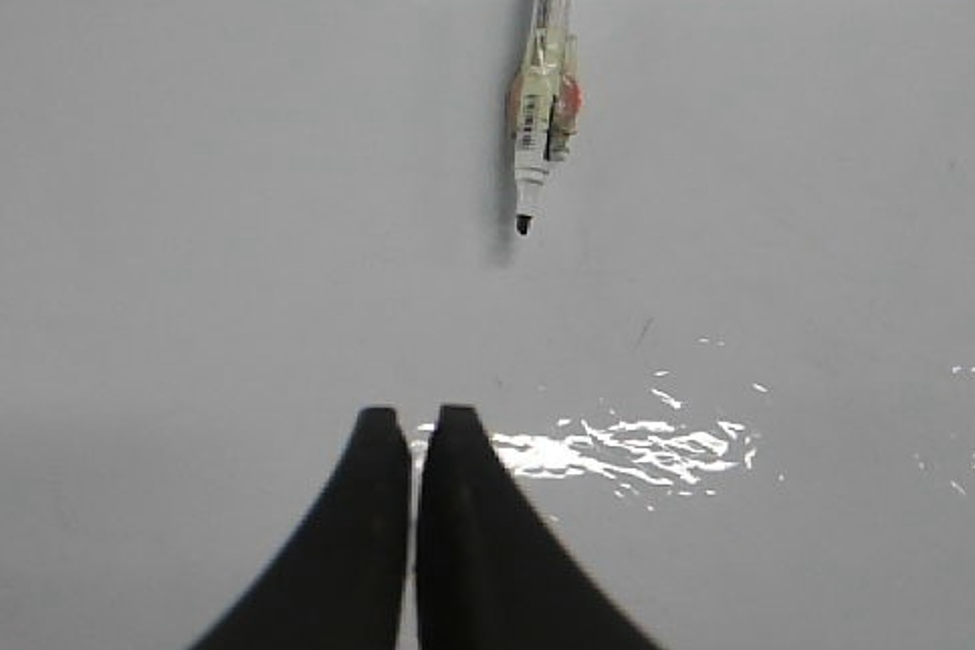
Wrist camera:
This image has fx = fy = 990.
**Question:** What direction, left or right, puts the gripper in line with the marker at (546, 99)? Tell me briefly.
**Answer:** Should be right.

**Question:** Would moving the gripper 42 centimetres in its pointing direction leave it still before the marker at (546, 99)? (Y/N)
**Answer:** N

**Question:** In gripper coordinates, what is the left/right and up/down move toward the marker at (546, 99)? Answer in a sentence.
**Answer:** The gripper should go 5.6 centimetres to the right and 3.3 centimetres down.

